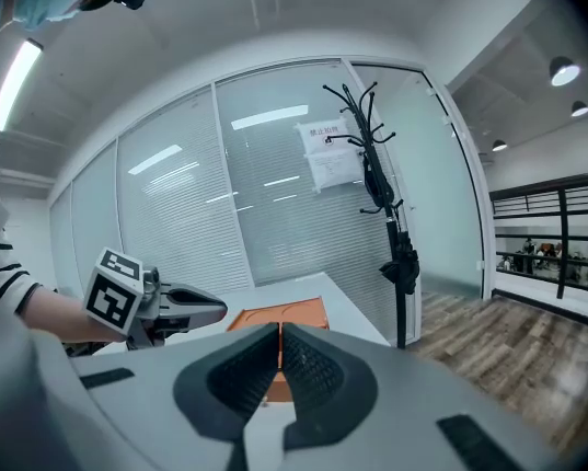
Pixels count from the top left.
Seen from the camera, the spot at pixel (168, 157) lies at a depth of 100.8 centimetres.
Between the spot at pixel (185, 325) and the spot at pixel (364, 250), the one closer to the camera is the spot at pixel (185, 325).
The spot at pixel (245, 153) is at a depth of 101.6 centimetres.
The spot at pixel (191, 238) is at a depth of 100.7 centimetres.
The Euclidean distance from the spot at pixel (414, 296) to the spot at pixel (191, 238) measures 164.5 centimetres.
